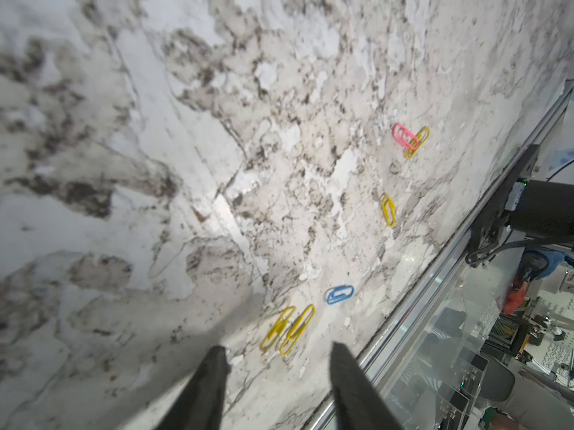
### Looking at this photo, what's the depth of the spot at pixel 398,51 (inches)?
I'd say 4.9 inches.

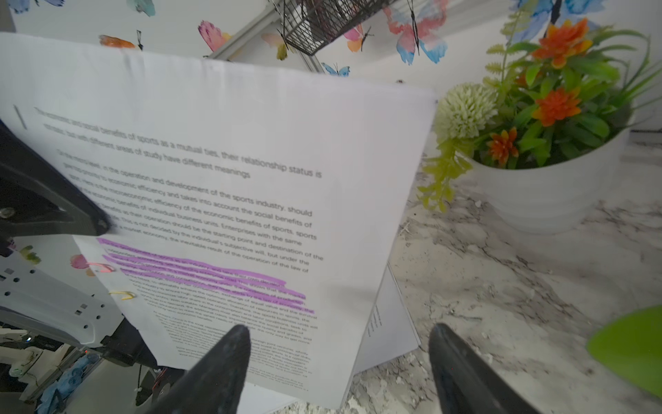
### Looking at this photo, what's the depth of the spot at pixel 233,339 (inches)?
I'd say 3.3 inches.

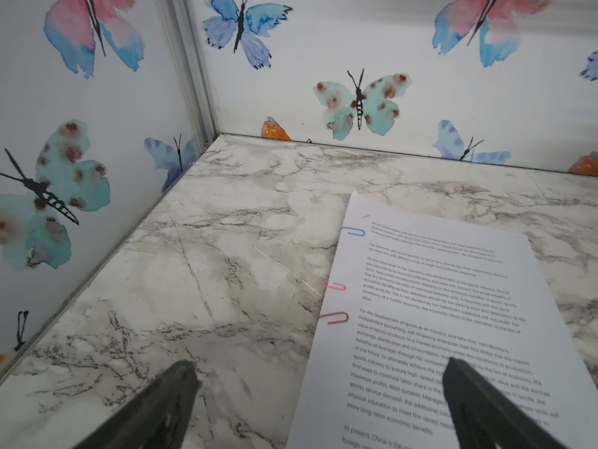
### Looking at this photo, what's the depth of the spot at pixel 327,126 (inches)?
I'd say 18.0 inches.

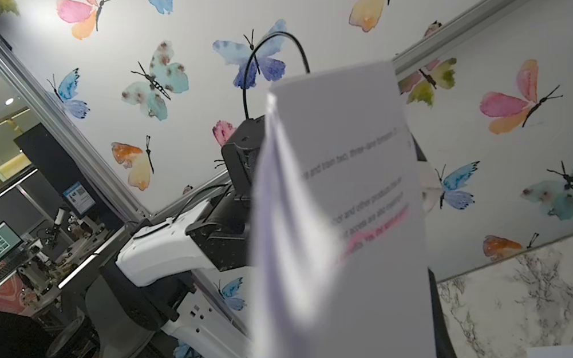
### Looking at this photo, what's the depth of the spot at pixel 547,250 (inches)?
I'd say 27.3 inches.

